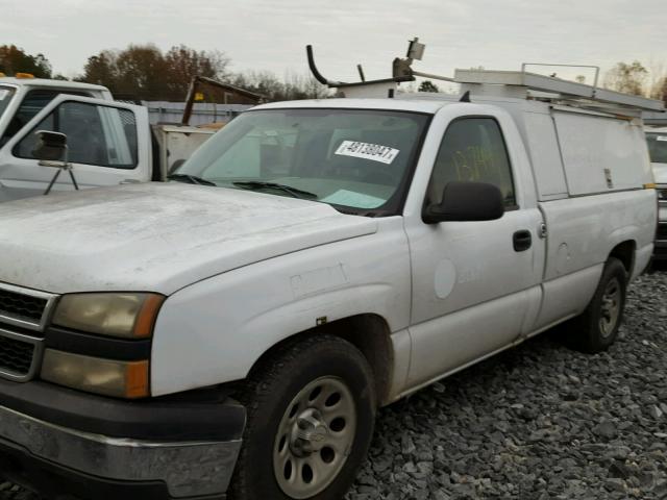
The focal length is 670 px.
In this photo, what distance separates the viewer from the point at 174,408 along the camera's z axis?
222 cm

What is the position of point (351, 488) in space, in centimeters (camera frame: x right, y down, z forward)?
(9, 112, 319)

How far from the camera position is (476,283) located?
3.55 metres

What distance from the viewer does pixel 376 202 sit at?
3.23 meters

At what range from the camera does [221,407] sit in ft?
7.57

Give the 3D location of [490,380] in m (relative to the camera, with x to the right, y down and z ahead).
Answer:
(1.08, 0.90, 4.64)

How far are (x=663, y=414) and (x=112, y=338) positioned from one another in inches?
140

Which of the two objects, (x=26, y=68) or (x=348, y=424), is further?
(x=26, y=68)

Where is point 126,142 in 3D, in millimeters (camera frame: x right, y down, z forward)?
(-1919, -1001, 6262)

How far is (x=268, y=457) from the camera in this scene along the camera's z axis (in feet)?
8.15

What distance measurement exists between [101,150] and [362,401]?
409cm

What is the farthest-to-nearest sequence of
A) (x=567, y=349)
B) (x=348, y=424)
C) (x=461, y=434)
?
(x=567, y=349)
(x=461, y=434)
(x=348, y=424)

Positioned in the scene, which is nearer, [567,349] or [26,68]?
[567,349]

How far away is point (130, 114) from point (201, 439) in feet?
15.6

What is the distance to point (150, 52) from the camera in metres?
46.9

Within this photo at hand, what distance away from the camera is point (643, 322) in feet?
21.0

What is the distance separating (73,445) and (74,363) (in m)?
0.26

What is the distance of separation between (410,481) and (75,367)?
178cm

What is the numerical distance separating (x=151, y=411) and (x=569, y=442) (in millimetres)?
2574

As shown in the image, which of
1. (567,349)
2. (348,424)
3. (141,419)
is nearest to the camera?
(141,419)

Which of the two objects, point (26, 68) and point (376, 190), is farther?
point (26, 68)

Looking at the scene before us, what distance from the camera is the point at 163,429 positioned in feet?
7.13

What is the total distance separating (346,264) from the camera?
9.12 feet
